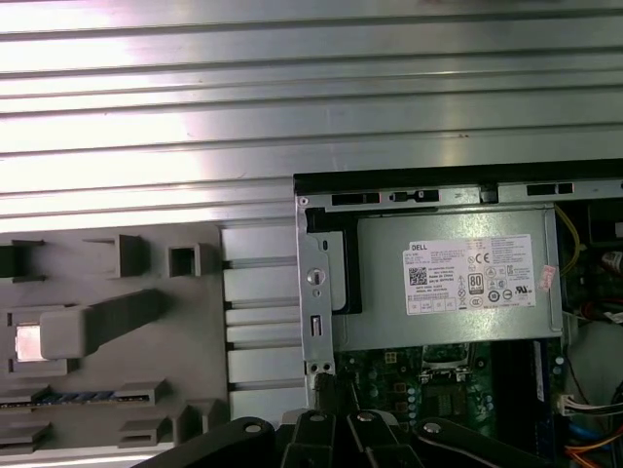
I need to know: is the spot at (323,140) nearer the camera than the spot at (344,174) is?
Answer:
no
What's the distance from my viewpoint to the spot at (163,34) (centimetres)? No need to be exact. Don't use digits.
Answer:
thirty-nine centimetres
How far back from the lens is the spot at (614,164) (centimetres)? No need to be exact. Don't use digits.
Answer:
twenty-two centimetres
